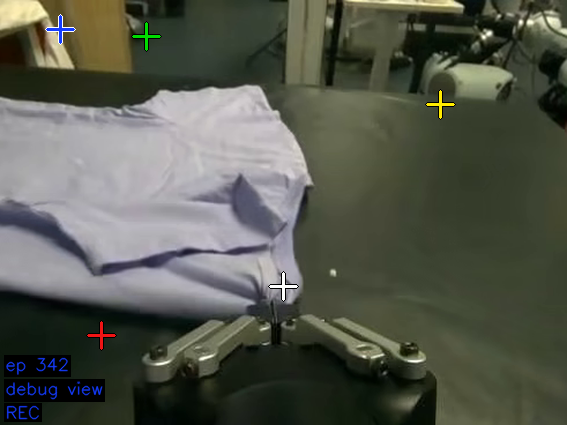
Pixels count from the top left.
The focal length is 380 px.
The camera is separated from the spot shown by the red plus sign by 229 millimetres.
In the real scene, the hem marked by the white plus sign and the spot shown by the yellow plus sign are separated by 427 millimetres, point to point.
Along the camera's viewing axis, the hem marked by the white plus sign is 264 millimetres out.
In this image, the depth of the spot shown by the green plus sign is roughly 3753 millimetres.
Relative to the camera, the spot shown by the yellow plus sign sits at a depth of 564 millimetres.
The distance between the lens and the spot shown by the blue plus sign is 1949 millimetres.
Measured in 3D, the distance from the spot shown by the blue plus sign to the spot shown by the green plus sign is 1982 millimetres.
